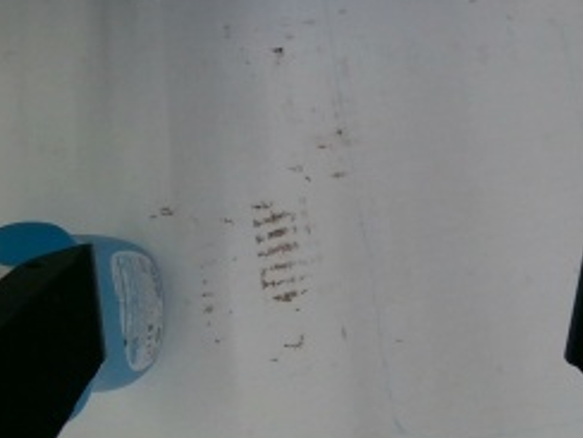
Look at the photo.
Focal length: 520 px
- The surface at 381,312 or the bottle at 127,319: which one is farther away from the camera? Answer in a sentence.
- In terms of distance to the camera, between the surface at 381,312 and the bottle at 127,319 the larger belongs to the surface at 381,312.
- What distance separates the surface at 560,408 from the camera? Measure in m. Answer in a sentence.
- The z-distance from the camera to the surface at 560,408 is 0.363 metres.
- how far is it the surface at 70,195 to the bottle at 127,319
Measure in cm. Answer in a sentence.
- distance from the surface at 70,195 to the bottle at 127,319 is roughly 13.9 centimetres
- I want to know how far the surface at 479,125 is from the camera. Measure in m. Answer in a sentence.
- The surface at 479,125 lies at roughly 0.389 metres from the camera.
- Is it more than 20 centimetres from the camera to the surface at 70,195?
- yep
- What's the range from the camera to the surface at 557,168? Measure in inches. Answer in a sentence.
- In this image, the depth of the surface at 557,168 is roughly 15.3 inches.
